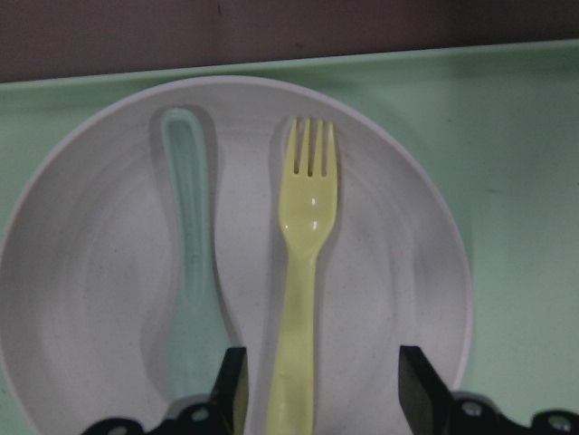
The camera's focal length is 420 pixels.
In the camera's picture, would you move the gripper up or down to point at the fork located at (308, 194)? Answer: up
From the end effector's own viewpoint, up or down to point at the mint-green tray located at (485, 115)? Answer: up
What's the left-right, up-down, front-back correction to get the jaws on the plate located at (89, 272)? Answer: 10.5 cm left, 3.0 cm up, 3.5 cm forward
If the end effector travels 1.6 cm straight along where it's pointed, does it stop short of the fork located at (308, 194)? Yes or no? Answer: yes
